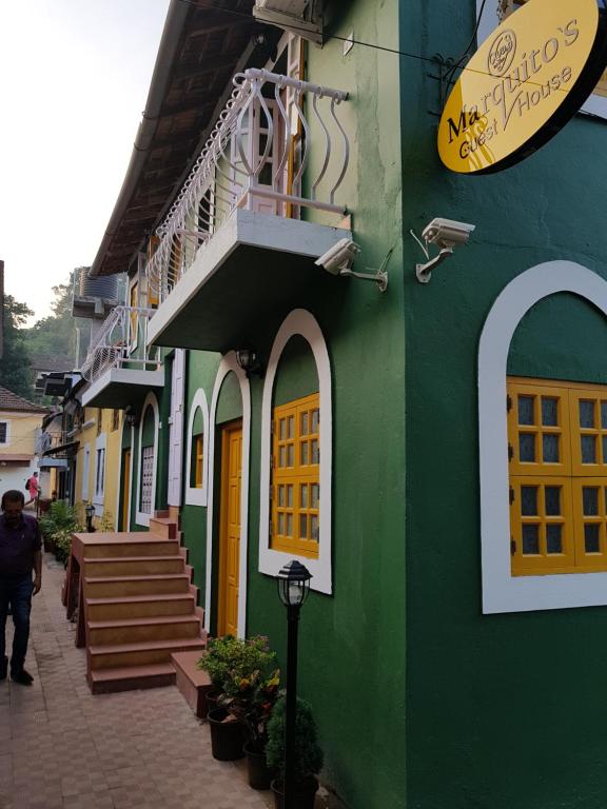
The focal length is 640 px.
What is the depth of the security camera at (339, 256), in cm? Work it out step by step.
Edge pixels: (325, 271), (357, 244)
True span ≈ 26.1 cm
Apparent span = √((357 − 325)² + (271 − 244)²) = 42 px
Depth = focal length × true span ÷ apparent span = 640 × 26.1 ÷ 42 = 397.7 cm
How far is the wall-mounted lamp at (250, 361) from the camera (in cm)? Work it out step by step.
Edge pixels: (243, 349), (259, 378)
True span ≈ 31.4 cm
Apparent span = √((259 − 243)² + (378 − 349)²) = 33 px
Depth = focal length × true span ÷ apparent span = 640 × 31.4 ÷ 33 = 609.0 cm
